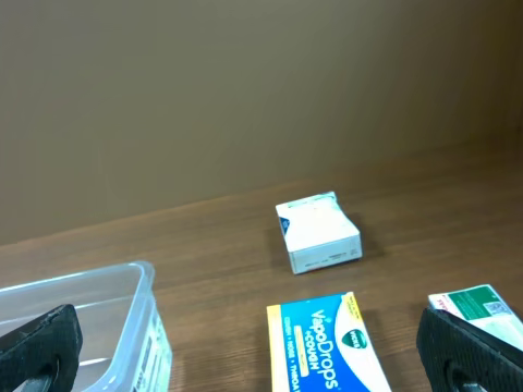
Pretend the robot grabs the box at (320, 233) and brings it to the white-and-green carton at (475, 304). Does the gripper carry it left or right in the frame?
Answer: Right.
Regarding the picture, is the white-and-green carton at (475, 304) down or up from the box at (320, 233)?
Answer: Down.
